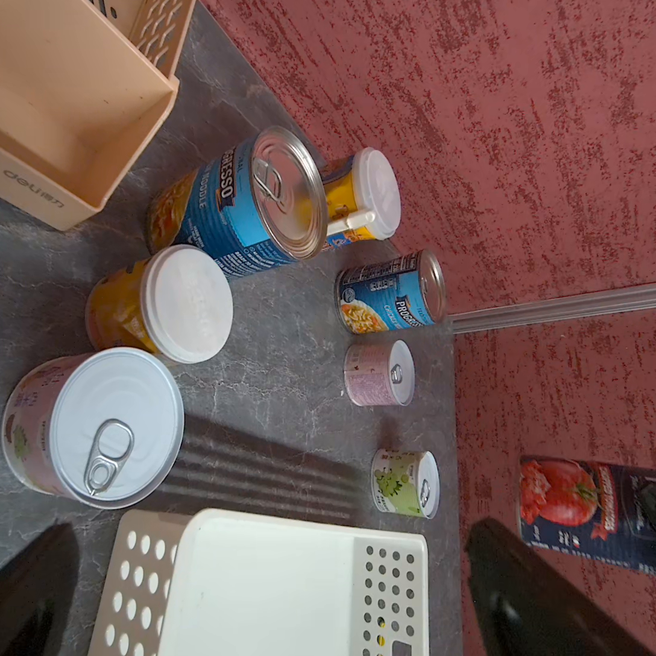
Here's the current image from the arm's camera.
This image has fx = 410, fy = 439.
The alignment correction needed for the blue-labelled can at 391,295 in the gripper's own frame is 140 mm to the right and 112 mm down.
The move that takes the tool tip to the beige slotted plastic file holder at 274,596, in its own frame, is 2 mm to the right, 284 mm down and 152 mm forward.
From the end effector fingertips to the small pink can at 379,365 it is 414 mm.
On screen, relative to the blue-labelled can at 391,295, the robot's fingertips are lower.
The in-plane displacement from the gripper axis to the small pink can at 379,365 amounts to 129 mm to the right and 187 mm down.
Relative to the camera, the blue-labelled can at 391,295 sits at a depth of 478 mm.
